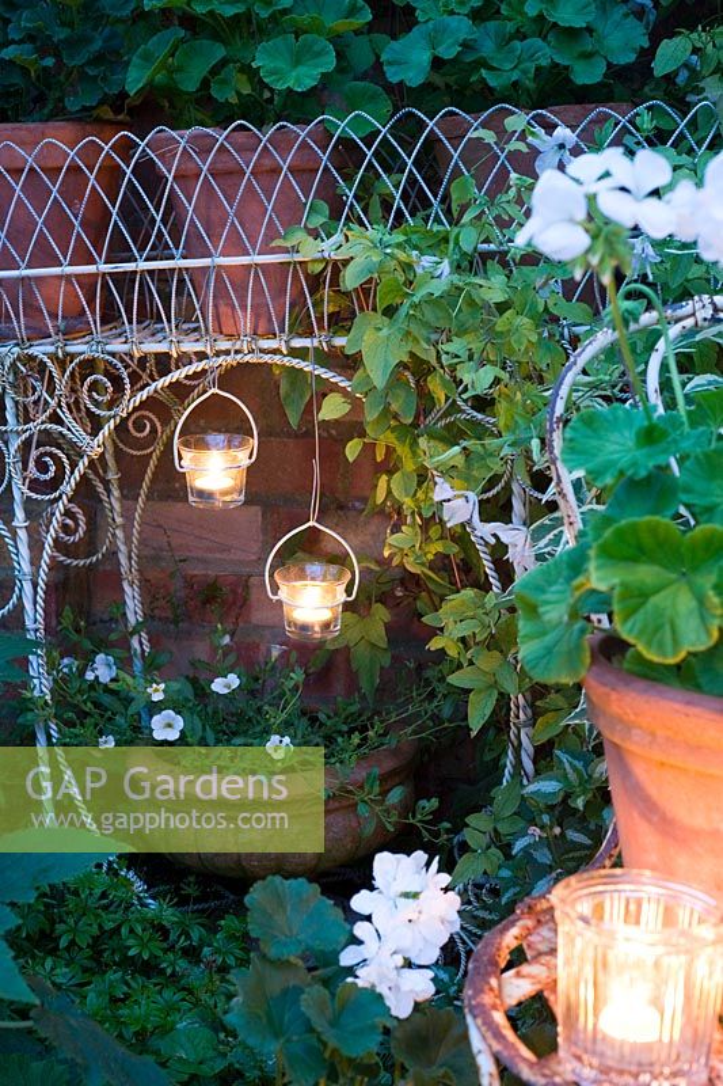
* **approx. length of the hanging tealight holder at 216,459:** 0.13 metres.
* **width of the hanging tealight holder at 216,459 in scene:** 0.09 metres.
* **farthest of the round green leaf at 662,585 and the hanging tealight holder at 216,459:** The hanging tealight holder.
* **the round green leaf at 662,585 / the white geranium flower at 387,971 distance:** 0.40 metres.
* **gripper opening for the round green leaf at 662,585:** 0.09 metres.
